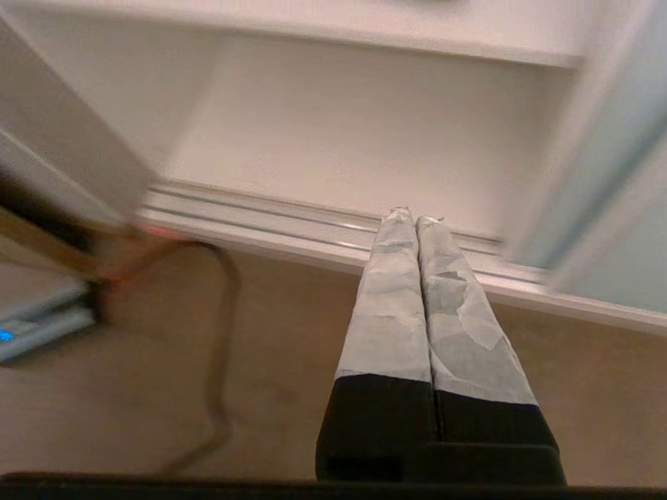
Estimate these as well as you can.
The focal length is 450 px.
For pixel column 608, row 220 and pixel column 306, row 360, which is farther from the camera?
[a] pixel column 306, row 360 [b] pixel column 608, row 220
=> a
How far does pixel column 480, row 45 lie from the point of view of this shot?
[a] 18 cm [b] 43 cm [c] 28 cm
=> b
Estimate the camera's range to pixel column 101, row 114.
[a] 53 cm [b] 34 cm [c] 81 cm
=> c
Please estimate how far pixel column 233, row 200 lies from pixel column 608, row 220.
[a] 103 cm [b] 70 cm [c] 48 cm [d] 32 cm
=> b
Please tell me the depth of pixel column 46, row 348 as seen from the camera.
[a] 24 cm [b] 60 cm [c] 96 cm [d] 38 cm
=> c
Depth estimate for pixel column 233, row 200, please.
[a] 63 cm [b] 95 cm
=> b
